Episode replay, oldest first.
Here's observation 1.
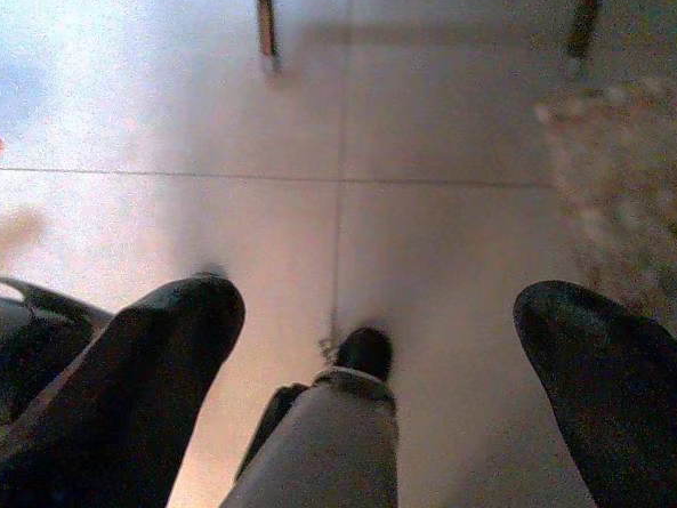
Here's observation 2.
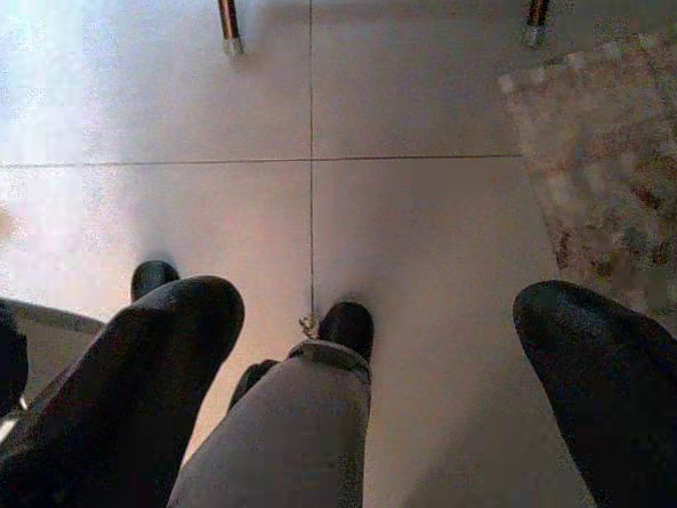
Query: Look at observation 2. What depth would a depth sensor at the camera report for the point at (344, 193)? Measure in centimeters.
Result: roughly 61.5 cm
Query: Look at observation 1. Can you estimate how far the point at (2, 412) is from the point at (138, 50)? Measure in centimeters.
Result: roughly 56.2 cm
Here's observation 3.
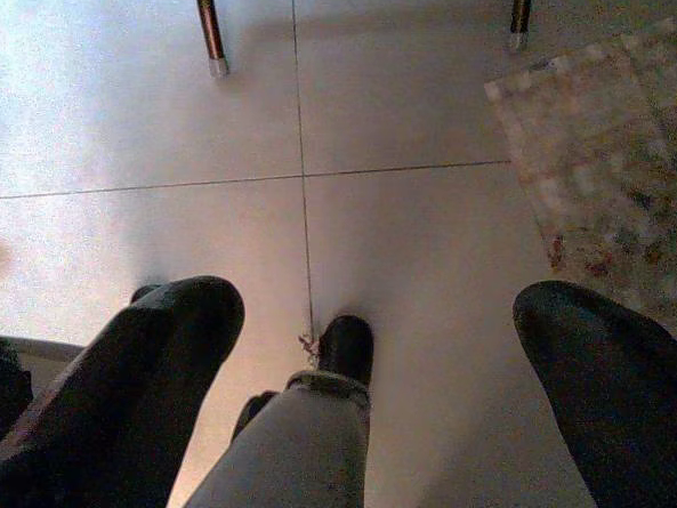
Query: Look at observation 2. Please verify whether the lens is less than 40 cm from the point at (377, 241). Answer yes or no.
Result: no
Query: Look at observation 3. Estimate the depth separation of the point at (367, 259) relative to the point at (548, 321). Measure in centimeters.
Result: roughly 52.8 cm
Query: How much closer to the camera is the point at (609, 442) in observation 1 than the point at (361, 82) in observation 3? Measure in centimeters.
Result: 55.0 cm
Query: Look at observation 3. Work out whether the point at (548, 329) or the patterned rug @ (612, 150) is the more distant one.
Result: the patterned rug @ (612, 150)
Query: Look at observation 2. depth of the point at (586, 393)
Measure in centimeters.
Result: roughly 7.8 cm
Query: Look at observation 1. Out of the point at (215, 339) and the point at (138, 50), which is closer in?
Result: the point at (215, 339)
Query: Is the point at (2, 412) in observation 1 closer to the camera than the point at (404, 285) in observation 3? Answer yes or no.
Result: yes
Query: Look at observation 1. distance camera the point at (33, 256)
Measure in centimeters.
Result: roughly 64.6 cm
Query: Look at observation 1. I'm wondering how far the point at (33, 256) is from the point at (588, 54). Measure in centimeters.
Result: roughly 81.4 cm
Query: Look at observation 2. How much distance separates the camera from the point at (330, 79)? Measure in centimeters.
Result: roughly 61.8 cm
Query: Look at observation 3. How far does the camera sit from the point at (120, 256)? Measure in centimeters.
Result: roughly 63.2 cm
